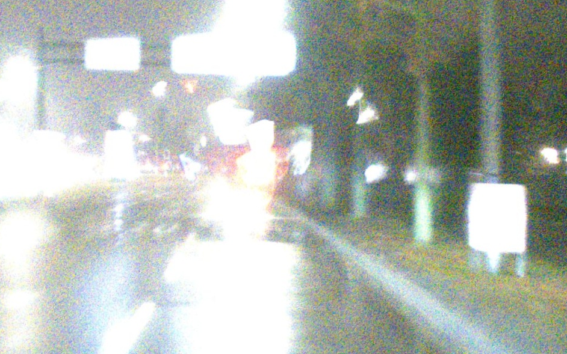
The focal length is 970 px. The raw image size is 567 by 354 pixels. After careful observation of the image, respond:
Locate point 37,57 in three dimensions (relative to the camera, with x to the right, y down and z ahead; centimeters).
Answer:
(-1062, -490, 4174)

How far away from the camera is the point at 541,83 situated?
41.5 meters

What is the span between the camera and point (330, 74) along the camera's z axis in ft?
125

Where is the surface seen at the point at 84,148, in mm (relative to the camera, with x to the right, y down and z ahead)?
(-8782, -1206, 42721)

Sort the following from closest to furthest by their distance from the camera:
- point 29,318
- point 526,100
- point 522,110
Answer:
point 29,318 < point 526,100 < point 522,110

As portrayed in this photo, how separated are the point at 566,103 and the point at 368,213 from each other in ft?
56.6

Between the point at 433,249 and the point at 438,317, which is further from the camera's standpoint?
the point at 433,249

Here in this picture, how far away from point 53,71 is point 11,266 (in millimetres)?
28843

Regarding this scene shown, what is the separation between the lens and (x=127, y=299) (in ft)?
140

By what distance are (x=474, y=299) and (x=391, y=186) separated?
172 feet

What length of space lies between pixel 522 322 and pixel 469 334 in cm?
48

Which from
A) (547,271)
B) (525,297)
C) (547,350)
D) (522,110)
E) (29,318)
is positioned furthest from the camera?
(522,110)

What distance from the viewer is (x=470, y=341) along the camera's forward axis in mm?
8765

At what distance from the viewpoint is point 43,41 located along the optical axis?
138 ft

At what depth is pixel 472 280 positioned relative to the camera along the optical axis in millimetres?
12140

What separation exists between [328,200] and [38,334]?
2972 cm

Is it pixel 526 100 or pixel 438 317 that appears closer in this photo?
pixel 438 317

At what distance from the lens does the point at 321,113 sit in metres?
42.9

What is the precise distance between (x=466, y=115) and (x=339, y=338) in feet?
160

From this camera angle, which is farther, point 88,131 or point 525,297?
point 88,131

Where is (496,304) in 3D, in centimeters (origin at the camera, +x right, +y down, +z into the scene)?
(215, 122, 983)

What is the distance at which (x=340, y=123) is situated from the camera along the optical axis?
4296 centimetres

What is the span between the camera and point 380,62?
2672 centimetres
